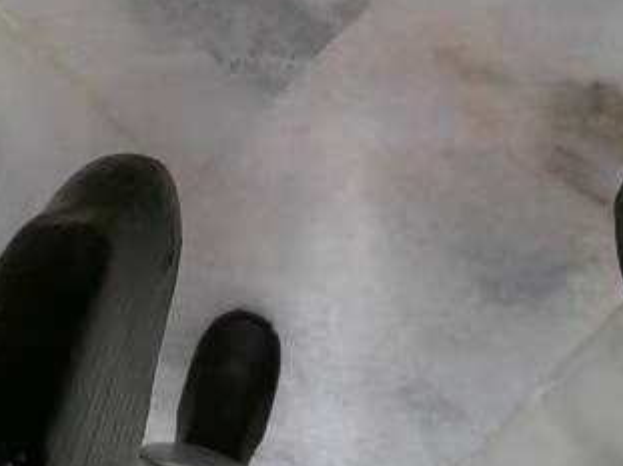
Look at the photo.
Check whether the distance from the camera to the pale tiled floor at (301, 21) exceeds 52 cm. True or false?
true
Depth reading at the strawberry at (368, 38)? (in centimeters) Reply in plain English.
I don't see a strawberry.
